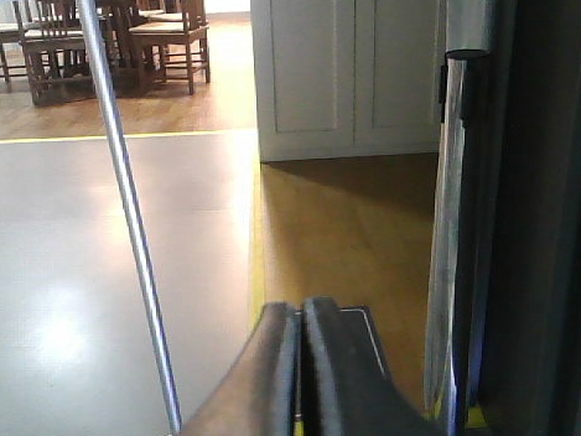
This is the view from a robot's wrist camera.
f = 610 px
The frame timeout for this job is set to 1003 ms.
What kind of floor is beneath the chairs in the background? A brown, wood-look floor
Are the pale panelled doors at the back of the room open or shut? The pale panelled doors are shut.
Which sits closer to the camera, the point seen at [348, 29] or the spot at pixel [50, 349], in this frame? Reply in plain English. The spot at pixel [50, 349] is in front.
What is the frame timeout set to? 1003 ms
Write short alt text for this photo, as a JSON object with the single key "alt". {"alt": "Low view across a room with a shiny grey surface, metal poles, pale panelled cabinetry and wooden chairs in the background"}
